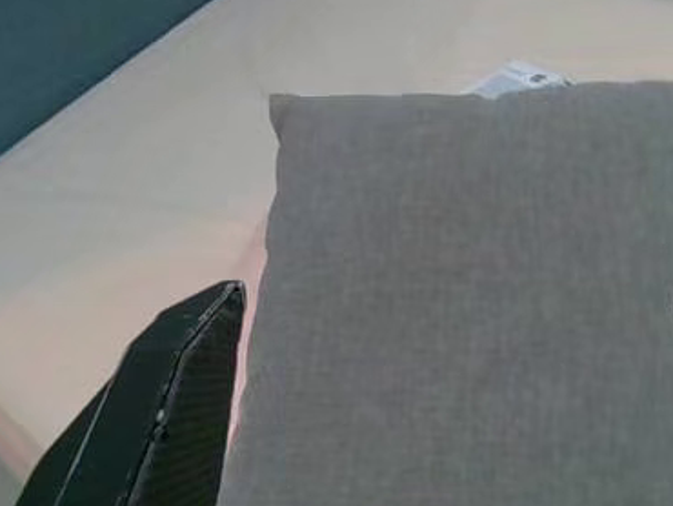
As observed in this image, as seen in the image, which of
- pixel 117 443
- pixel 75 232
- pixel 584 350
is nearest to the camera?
pixel 117 443

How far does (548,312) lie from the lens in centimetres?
32.5

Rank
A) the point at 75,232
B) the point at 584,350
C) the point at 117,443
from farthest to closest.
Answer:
the point at 75,232, the point at 584,350, the point at 117,443

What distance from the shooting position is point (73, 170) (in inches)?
37.29

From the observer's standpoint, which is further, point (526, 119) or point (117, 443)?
point (526, 119)

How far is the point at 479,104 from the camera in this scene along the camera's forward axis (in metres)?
0.401

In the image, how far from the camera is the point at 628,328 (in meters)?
0.313

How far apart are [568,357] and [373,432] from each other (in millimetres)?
90

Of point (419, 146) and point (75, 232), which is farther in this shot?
point (75, 232)

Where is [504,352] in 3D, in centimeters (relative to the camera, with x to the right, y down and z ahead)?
(7.4, 4.3, 32.1)

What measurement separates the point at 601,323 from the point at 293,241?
0.168 m

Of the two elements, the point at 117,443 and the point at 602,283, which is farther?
the point at 602,283

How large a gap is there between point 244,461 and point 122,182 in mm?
604

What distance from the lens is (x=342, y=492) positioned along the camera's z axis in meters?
0.322

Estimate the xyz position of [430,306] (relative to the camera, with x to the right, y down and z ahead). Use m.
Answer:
(0.044, 0.025, 0.343)

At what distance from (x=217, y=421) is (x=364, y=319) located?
25.7cm

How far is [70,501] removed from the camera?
0.242 feet

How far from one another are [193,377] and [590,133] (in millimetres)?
332

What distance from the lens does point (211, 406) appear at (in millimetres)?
96

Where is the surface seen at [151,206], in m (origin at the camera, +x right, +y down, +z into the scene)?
(-0.206, -0.053, 0.851)

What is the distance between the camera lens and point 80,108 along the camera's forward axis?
1064 millimetres

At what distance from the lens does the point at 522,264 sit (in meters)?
0.339

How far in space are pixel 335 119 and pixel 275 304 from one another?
0.116 m
